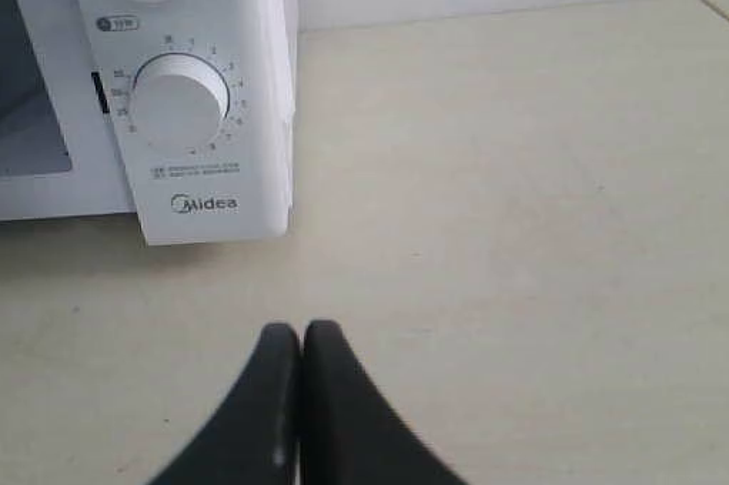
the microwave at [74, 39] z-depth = 33.6 cm
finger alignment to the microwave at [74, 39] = left 10.6 cm and up 2.0 cm
